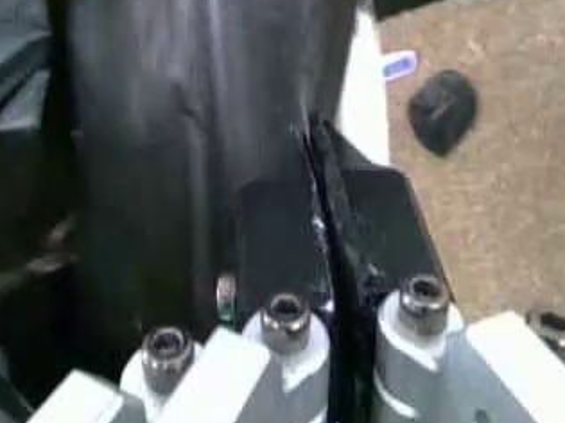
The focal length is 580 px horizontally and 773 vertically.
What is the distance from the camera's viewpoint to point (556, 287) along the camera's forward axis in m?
0.480

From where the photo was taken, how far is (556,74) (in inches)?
20.85

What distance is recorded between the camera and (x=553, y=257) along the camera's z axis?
0.489 meters

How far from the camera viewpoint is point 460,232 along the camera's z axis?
1.742ft

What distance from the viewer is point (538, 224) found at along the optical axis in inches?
19.72

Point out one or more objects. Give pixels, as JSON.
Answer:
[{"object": "bin", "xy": [363, 88]}]

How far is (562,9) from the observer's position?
543mm

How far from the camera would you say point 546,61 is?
0.537m
